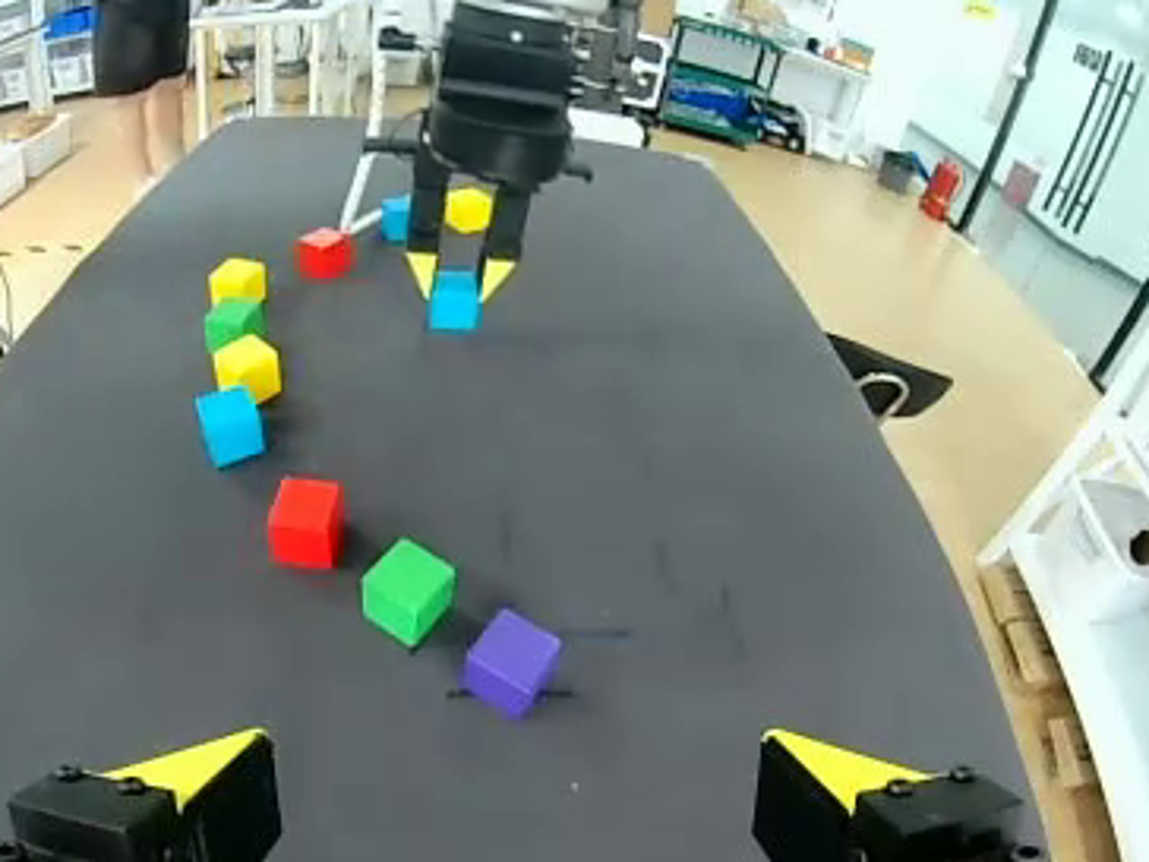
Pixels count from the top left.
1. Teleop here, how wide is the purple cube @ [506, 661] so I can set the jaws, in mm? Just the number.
33
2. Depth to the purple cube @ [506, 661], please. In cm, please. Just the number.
26.3
